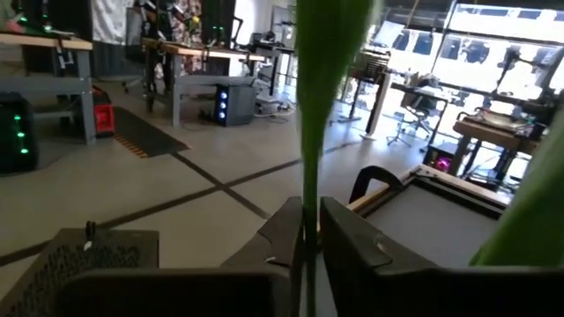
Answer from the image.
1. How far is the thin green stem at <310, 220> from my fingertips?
0.013m.
